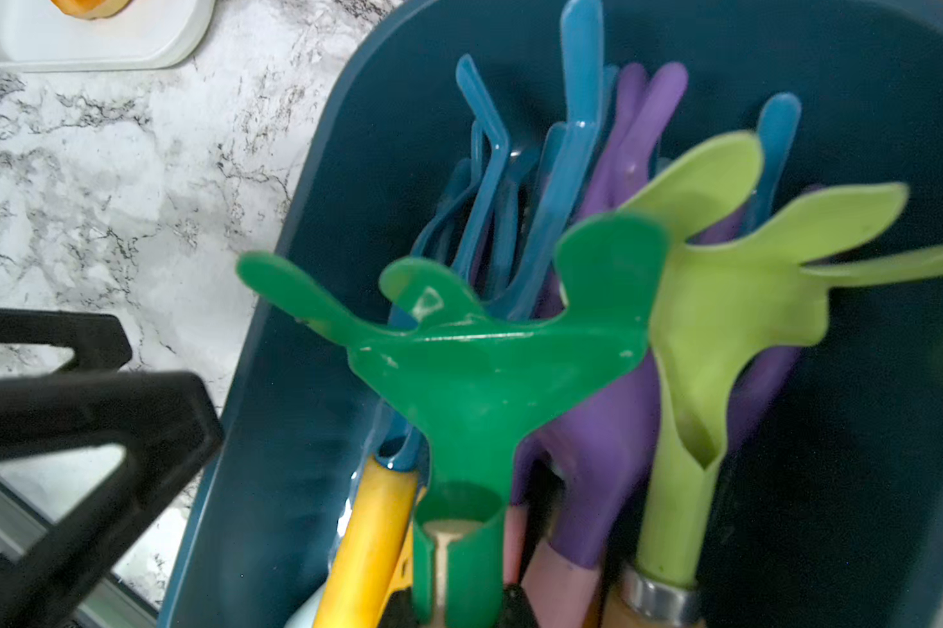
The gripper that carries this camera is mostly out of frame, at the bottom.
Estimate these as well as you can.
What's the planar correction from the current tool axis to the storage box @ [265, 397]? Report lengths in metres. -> Left 0.060 m and up 0.020 m
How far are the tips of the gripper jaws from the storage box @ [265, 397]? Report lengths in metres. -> About 0.084 m
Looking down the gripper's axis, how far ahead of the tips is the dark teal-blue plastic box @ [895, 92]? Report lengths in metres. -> About 0.048 m
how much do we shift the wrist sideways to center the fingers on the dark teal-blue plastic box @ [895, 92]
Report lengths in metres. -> Right 0.096 m
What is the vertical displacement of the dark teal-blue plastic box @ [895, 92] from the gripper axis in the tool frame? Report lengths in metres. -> Up 0.097 m
